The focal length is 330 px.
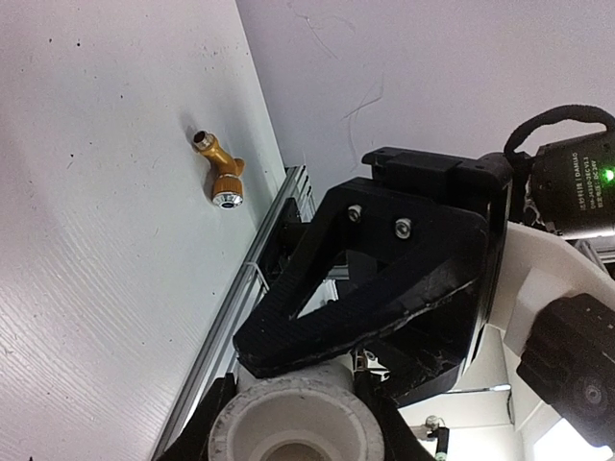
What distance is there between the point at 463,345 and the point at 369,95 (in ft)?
1.81

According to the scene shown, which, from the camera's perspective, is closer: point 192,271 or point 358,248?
point 358,248

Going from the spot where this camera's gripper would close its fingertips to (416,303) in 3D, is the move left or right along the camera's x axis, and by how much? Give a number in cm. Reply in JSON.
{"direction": "right", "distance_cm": 3.3}

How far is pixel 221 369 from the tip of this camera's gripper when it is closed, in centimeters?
33.0

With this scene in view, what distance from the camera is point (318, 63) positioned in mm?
561

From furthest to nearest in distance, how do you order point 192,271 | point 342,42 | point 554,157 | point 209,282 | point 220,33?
1. point 342,42
2. point 220,33
3. point 209,282
4. point 192,271
5. point 554,157

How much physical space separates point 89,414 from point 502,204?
1.021 ft

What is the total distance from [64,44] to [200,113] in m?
0.21

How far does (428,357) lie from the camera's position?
0.12 meters

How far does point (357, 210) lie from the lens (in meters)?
0.12

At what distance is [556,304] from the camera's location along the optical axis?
0.08 meters

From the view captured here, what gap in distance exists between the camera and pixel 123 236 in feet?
0.88

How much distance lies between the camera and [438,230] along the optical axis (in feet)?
0.31

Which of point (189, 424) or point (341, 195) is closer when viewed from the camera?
point (189, 424)

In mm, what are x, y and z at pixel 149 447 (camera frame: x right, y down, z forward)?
(-151, 224, 253)

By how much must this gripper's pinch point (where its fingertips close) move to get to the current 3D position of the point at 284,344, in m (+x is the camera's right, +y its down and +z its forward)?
(-0.004, -0.020, -0.012)

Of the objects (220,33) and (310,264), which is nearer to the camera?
(310,264)

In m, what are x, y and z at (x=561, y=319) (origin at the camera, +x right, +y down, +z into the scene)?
(0.084, 0.030, 0.078)

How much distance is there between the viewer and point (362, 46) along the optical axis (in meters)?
0.52

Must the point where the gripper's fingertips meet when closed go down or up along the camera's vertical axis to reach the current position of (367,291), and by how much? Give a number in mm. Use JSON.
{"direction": "up", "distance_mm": 33}

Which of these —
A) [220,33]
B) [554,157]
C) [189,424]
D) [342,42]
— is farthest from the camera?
[342,42]

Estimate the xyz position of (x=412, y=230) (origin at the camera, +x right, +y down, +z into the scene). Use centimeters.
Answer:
(3.7, 0.2, 10.3)

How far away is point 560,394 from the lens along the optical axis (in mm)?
78

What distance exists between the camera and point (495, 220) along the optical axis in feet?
0.35

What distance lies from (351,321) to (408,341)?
61 millimetres

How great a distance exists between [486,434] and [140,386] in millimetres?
5018

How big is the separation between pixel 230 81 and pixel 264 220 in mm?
244
